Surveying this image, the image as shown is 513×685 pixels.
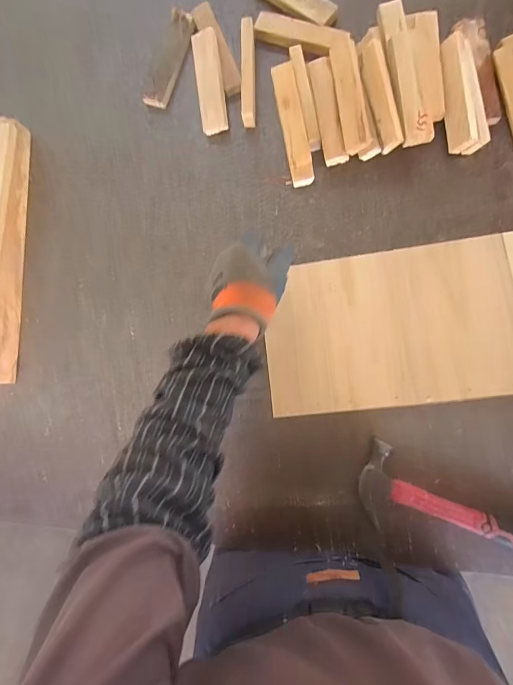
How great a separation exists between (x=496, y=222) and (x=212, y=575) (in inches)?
26.31

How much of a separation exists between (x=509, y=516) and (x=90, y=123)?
913 millimetres

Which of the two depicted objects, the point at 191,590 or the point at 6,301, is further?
the point at 6,301

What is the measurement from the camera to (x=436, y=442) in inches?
21.73

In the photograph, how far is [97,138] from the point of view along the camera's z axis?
648 mm

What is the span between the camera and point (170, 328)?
615 mm

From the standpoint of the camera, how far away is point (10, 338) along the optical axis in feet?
2.07

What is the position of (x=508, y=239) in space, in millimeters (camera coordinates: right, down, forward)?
(365, -149, 543)

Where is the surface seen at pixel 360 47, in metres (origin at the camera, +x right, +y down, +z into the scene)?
(0.154, -0.437, 0.555)

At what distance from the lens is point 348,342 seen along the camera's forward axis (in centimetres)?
55.7

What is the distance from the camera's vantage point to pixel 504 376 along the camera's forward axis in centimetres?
51.9

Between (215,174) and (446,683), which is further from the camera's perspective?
(215,174)

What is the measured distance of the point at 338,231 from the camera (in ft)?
1.92

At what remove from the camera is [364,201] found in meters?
0.58

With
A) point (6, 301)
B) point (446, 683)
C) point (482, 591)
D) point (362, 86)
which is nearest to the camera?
point (446, 683)

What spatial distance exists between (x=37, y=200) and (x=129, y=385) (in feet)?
1.21

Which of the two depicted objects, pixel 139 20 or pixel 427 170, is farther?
pixel 139 20

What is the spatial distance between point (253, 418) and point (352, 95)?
499 mm

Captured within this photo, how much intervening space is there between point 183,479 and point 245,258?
246 mm

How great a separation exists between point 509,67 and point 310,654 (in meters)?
0.76

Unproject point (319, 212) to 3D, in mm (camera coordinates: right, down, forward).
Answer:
(100, -206, 593)

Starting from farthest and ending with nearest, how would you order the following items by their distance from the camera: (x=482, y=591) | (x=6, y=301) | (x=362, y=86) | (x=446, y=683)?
(x=482, y=591)
(x=6, y=301)
(x=362, y=86)
(x=446, y=683)

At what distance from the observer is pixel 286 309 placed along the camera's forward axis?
1.889 feet
